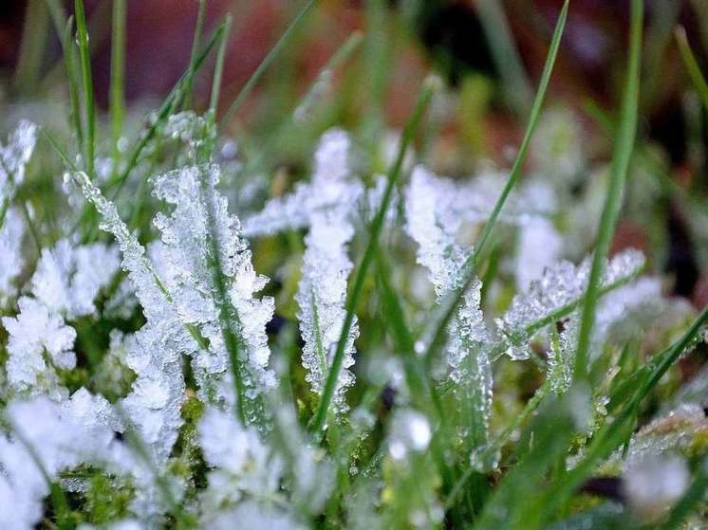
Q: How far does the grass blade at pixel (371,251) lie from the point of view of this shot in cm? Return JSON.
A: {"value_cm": 14.0}
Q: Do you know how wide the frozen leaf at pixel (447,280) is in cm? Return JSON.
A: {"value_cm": 0.6}
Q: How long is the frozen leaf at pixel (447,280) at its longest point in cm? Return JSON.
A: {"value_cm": 4.0}
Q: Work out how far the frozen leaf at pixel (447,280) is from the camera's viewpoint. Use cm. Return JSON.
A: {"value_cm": 15.8}
